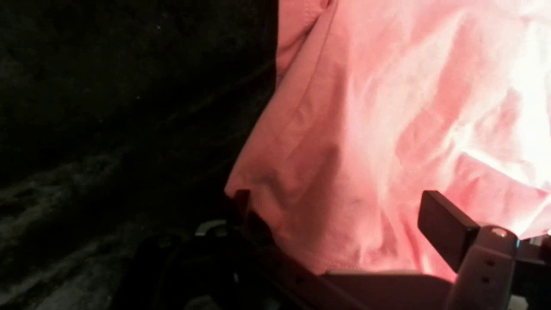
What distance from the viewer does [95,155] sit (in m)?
0.133

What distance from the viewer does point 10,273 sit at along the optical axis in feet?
0.415

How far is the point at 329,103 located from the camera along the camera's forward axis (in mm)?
150

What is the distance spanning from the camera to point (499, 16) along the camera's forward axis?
18.3 centimetres

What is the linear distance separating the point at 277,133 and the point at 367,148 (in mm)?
49

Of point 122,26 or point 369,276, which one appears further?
point 122,26

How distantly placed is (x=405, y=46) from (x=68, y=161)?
6.60 inches

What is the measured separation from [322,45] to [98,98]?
0.330 ft

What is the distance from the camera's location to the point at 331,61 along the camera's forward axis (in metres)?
0.148

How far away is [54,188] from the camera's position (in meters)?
0.129

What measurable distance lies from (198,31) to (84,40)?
0.046 m

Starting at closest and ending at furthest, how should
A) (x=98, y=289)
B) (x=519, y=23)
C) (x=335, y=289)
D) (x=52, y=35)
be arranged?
(x=335, y=289) < (x=52, y=35) < (x=98, y=289) < (x=519, y=23)

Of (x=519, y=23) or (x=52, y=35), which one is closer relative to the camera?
(x=52, y=35)

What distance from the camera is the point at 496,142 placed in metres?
0.201

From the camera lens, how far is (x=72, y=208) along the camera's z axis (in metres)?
0.133

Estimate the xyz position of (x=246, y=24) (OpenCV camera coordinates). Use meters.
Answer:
(-0.015, -0.064, 0.153)

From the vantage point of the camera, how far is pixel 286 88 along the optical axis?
5.86 inches

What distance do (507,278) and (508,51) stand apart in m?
0.160

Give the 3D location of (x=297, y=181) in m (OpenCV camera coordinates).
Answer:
(0.010, 0.012, 0.158)

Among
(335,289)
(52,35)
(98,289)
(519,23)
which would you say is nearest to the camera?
(335,289)

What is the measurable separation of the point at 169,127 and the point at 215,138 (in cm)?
2.2

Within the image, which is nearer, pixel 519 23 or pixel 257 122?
pixel 257 122

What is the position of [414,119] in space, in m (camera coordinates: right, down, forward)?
(0.080, -0.022, 0.183)
